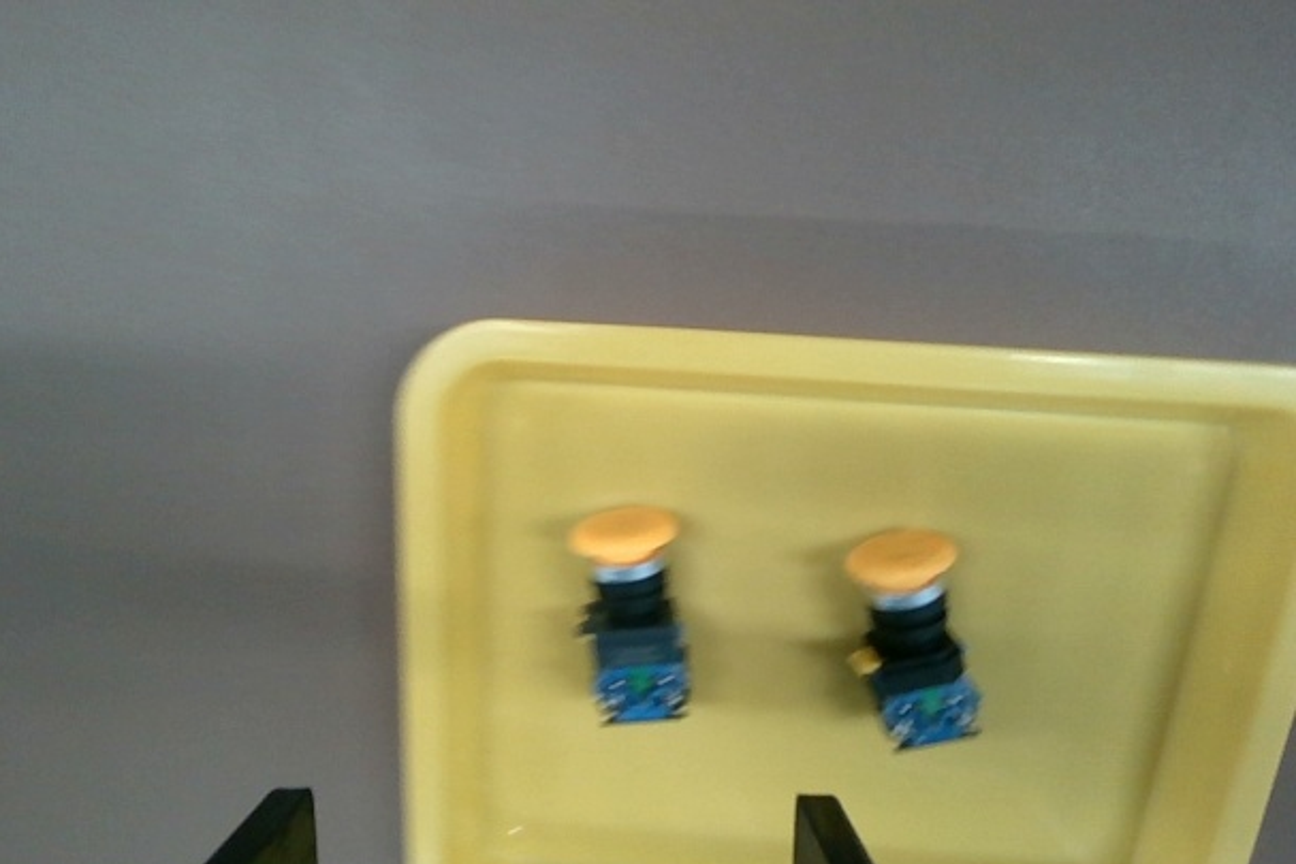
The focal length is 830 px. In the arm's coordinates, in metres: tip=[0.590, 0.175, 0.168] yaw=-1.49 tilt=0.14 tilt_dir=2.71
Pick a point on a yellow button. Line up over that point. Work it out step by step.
Yellow button: pixel (628, 534)
Going straight down, the gripper lands at: (611, 588)
Offset right in the image: about 0.007 m
Offset up in the image: about 0.020 m
Image right, in the arm's axes = (cos(yaw), sin(yaw)) = (cos(-1.49), sin(-1.49)) = (0.081, -0.997)
Image up, in the arm's axes = (-sin(yaw), cos(yaw)) = (0.997, 0.081)
Move = offset right * image right + offset up * image up = 0.007 * (0.081, -0.997) + 0.020 * (0.997, 0.081) = (0.021, -0.005) m
Goal = tip + move = (0.590, 0.175) + (0.021, -0.005) = (0.611, 0.170) m
Length of the move = sqrt(0.021^2 + (-0.005)^2) = 0.022 m
Lined up before the move (within 0.02 m)? 0.022 >= 0.02, so no
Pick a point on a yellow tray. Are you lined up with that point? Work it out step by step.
Yellow tray: pixel (1113, 491)
Going straight down, the gripper lands at: (611, 588)
Offset right in the image: about 0.190 m
Offset up in the image: about 0.030 m
Image right, in the arm's axes = (cos(yaw), sin(yaw)) = (cos(-1.49), sin(-1.49)) = (0.081, -0.997)
Image up, in the arm's axes = (-sin(yaw), cos(yaw)) = (0.997, 0.081)
Move = offset right * image right + offset up * image up = 0.190 * (0.081, -0.997) + 0.030 * (0.997, 0.081) = (0.045, -0.187) m
Goal = tip + move = (0.590, 0.175) + (0.045, -0.187) = (0.635, -0.012) m
Length of the move = sqrt(0.045^2 + (-0.187)^2) = 0.192 m
Lined up (within 0.02 m)? 0.192 >= 0.02, so no
